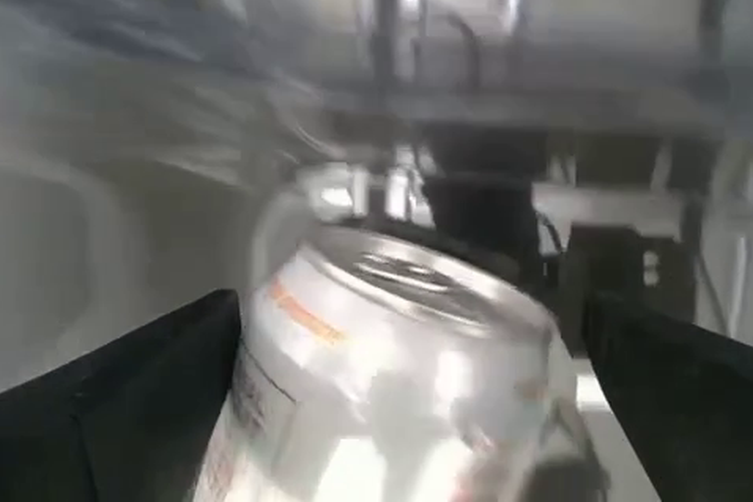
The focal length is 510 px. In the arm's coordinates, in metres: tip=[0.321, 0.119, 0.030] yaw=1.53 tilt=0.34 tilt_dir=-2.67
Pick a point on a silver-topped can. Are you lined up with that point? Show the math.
Silver-topped can: pixel (388, 369)
Spot straight below the gripper: (423, 313)
Gap right in the image ≈ -0.004 m
Gap up in the image ≈ -0.005 m
Image right, in the arm's axes = (cos(yaw), sin(yaw)) = (cos(1.53), sin(1.53)) = (0.041, 0.999)
Image up, in the arm's axes = (-sin(yaw), cos(yaw)) = (-0.999, 0.041)
Move = gap right * image right + gap up * image up = -0.004 * (0.041, 0.999) + (-0.005) * (-0.999, 0.041) = (0.005, -0.004) m
Target = tip + move = (0.321, 0.119) + (0.005, -0.004) = (0.326, 0.115) m
Distance to move = sqrt(0.005^2 + (-0.004)^2) = 0.006 m
Lined up (within 0.02 m)? 0.006 < 0.02, so yes
